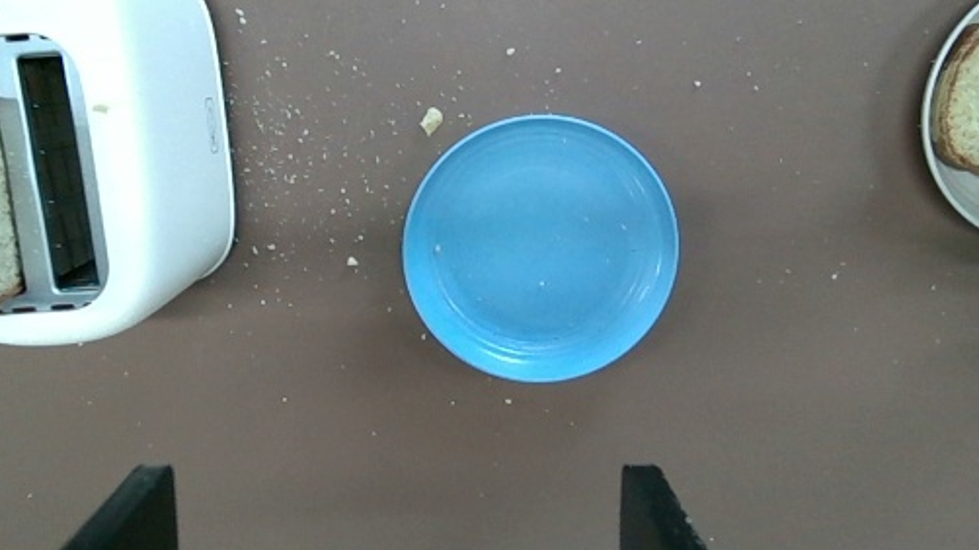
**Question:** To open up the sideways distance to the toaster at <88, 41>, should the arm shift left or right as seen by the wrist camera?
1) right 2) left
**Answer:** 1

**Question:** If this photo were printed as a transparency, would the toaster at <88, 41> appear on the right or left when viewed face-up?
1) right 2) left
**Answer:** 2

